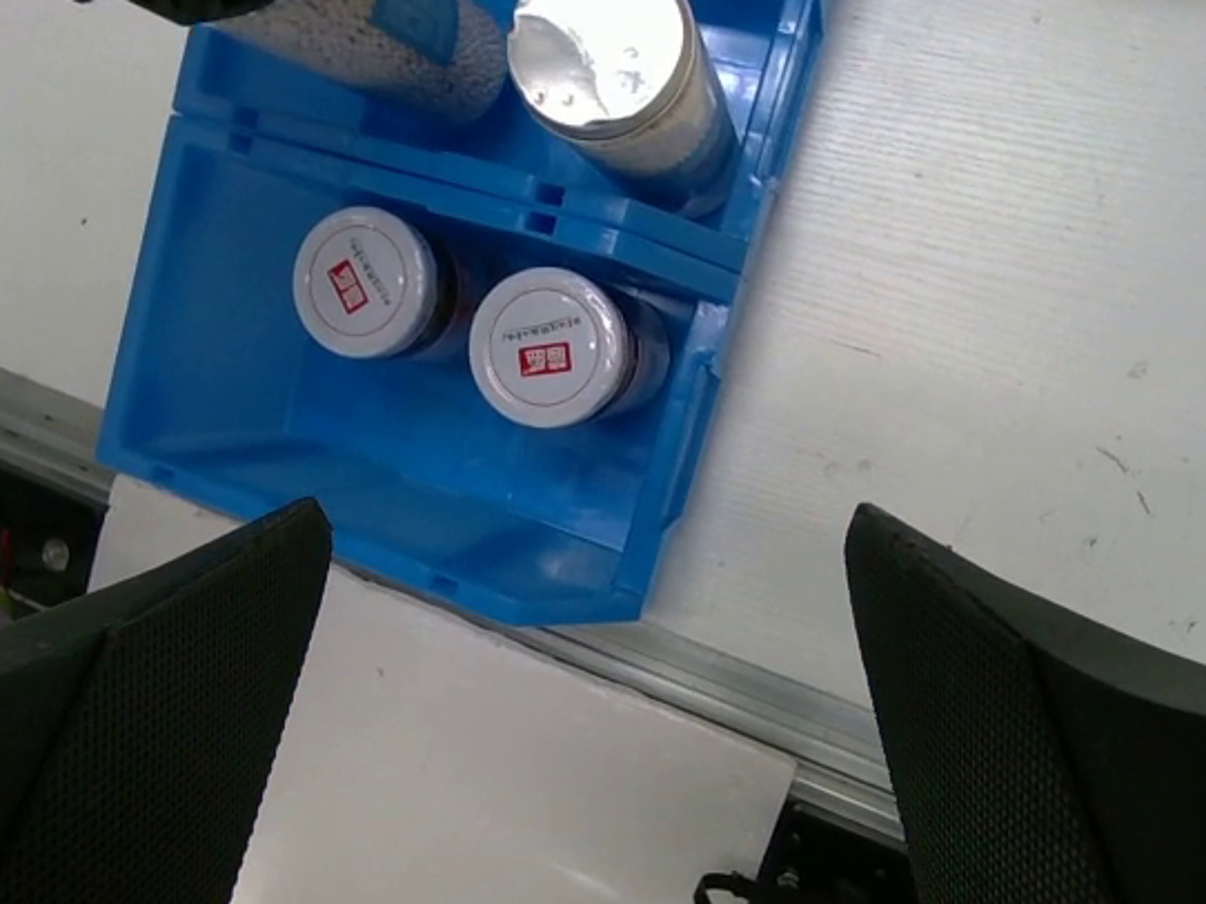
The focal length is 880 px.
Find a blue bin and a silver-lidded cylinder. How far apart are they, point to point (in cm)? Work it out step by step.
Blue bin: at (524, 526), depth ≈ 42.2 cm
Silver-lidded cylinder: at (613, 70), depth ≈ 26.4 cm
Offset in the image plane ≈ 16.3 cm
Depth offset = 42.2 - 26.4 = 15.8 cm
Distance = sqrt(offset in the image plane^2 + depth offset^2) = sqrt(16.3^2 + 15.8^2) = 22.7 cm
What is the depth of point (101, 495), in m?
0.514
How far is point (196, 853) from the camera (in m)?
0.105
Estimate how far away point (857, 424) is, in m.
0.397
